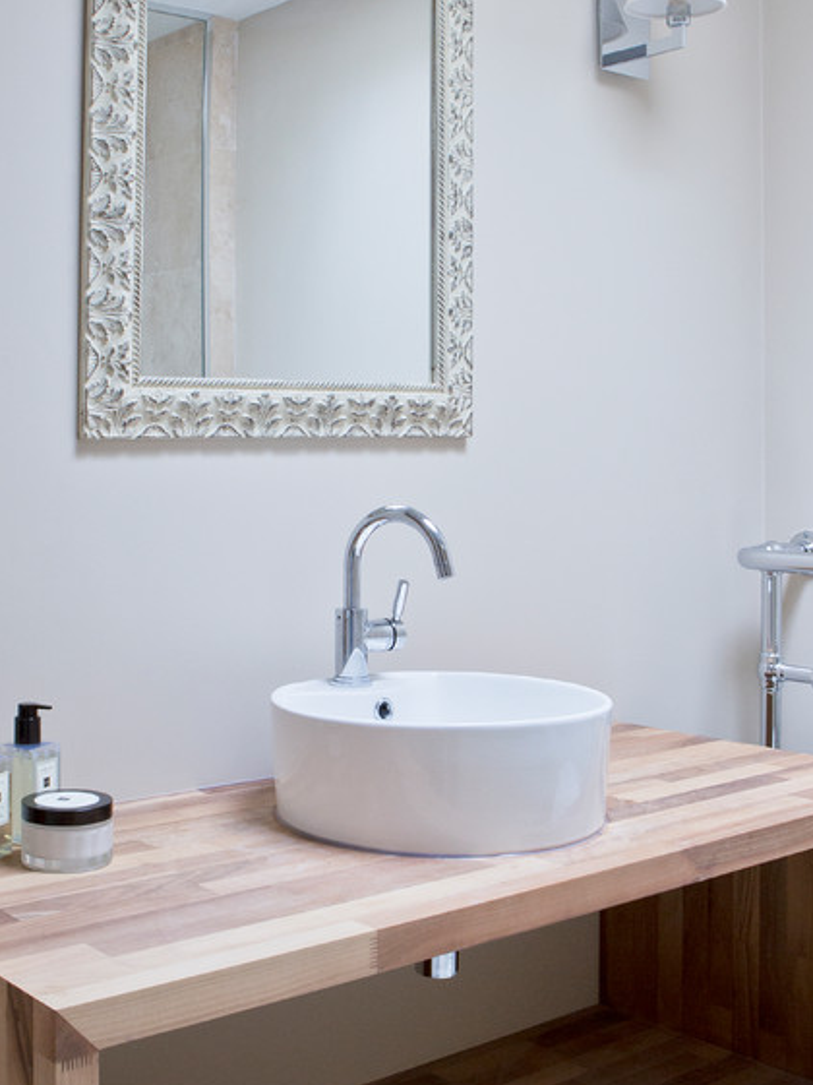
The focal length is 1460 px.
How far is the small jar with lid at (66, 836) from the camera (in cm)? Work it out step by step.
Edges: (21, 831), (113, 831)
True size ≈ 9.2 cm
Size in pixels = 113 − 21 = 92 px
Depth = focal length × true size / size in pixels = 1460 × 9.2 / 92 = 146.0 cm
